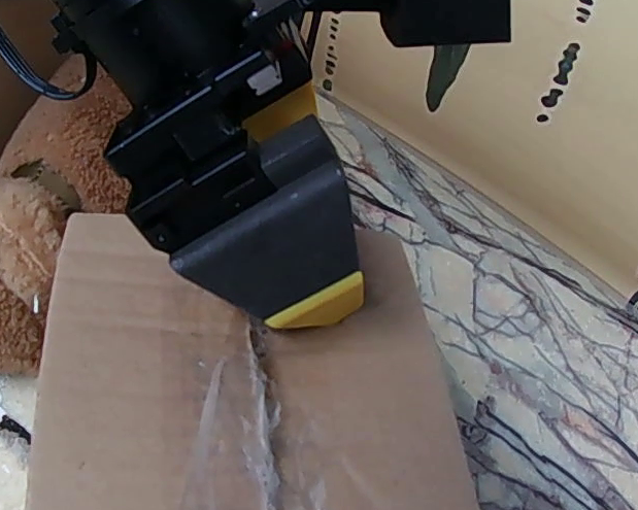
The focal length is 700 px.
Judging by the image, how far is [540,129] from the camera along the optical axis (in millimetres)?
582

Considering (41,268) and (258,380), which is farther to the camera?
(41,268)

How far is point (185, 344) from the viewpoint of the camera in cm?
21.7

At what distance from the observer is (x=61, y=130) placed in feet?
1.226

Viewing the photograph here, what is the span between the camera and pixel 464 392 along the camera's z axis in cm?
44.8

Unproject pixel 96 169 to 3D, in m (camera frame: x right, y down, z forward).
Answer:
(-0.125, -0.049, 0.375)

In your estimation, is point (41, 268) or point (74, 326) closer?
point (74, 326)

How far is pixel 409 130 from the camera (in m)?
0.676

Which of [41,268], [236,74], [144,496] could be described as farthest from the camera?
[41,268]

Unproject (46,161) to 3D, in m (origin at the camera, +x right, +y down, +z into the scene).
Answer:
(-0.155, -0.055, 0.372)

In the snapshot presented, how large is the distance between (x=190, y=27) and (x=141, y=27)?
0.015 metres

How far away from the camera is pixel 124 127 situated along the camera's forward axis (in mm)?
217

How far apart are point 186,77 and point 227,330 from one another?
0.273 feet

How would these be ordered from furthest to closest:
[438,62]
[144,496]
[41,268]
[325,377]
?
[438,62] → [41,268] → [325,377] → [144,496]

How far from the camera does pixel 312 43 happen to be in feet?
2.326

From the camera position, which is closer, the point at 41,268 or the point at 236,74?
the point at 236,74

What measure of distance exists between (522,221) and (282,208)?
47.6cm

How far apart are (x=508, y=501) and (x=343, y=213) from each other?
270 millimetres

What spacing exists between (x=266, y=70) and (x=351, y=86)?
51.4 centimetres

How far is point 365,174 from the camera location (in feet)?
1.981

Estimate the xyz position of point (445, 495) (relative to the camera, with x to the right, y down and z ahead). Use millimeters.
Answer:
(37, 70, 192)

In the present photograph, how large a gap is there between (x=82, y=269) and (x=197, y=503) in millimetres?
96

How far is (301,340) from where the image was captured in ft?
0.752
